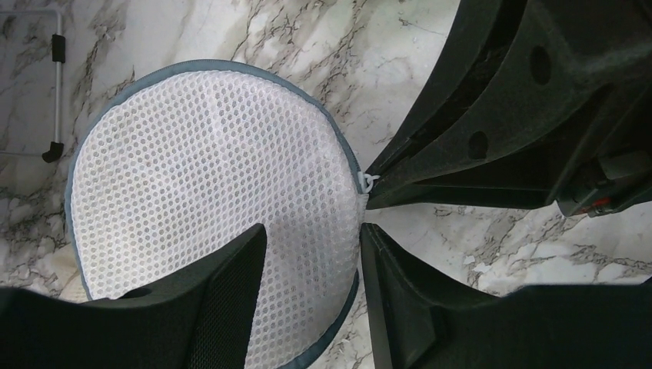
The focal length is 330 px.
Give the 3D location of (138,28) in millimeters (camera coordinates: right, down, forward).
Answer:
(-184, -155, 319)

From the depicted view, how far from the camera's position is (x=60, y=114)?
0.345 meters

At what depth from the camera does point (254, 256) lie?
4.86 inches

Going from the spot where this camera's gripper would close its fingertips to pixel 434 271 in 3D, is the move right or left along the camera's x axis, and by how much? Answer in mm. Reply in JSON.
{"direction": "right", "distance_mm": 36}

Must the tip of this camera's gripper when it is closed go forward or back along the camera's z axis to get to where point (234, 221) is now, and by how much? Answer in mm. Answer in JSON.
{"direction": "forward", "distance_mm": 20}

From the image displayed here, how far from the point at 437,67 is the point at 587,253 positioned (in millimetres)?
206

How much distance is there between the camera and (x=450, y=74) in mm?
104

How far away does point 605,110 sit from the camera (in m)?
0.066

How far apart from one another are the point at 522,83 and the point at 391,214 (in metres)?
0.196

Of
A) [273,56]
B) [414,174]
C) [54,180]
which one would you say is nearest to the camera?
[414,174]

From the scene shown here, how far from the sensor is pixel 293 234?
15.5 centimetres

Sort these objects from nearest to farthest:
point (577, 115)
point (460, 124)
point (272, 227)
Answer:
point (577, 115)
point (460, 124)
point (272, 227)

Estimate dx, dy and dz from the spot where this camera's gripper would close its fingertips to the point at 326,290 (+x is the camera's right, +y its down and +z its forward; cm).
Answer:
(0.6, 2.6, -0.2)

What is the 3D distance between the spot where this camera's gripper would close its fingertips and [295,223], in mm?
10

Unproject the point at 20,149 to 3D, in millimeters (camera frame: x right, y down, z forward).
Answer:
(-337, -43, 360)

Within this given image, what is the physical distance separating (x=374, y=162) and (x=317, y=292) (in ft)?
0.208

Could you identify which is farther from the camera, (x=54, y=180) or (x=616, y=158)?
(x=54, y=180)

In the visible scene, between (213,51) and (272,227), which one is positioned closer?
(272,227)

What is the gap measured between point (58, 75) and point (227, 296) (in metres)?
0.386

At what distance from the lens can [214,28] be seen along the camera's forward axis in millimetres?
298

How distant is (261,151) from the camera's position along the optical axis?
6.39 inches

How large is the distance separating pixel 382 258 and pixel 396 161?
49mm

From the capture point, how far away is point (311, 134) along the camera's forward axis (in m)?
0.151

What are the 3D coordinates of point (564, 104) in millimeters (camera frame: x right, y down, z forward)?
(44, -16, 62)

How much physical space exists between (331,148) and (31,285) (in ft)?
1.334

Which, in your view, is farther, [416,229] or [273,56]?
[273,56]

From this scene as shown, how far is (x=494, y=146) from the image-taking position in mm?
88
